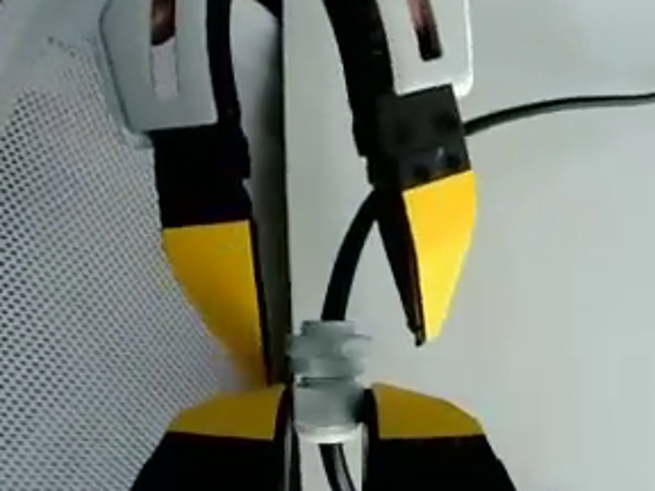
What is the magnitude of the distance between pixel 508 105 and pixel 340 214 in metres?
0.119

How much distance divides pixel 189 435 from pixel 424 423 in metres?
0.045

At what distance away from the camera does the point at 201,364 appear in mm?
255

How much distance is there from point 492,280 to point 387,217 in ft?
0.463

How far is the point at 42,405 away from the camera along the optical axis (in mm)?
175

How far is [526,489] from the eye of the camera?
0.205m

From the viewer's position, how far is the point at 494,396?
0.223 meters

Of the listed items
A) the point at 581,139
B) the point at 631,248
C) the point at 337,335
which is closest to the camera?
the point at 337,335

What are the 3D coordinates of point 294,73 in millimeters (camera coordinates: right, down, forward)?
(-21, -112, 301)

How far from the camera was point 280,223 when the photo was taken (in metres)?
0.285

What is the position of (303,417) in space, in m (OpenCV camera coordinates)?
(-0.006, 0.044, 0.117)

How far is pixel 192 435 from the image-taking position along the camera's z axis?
0.082m

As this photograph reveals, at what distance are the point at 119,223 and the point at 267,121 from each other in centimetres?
12.3

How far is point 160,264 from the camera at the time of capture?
9.71 inches

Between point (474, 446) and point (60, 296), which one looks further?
point (60, 296)

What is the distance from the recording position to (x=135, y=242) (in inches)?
9.27

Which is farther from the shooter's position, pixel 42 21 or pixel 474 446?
pixel 42 21

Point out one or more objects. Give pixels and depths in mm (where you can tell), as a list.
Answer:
- gland (326, 373): 119 mm
- cable (351, 237)
- white mesh chair seat (42, 271)
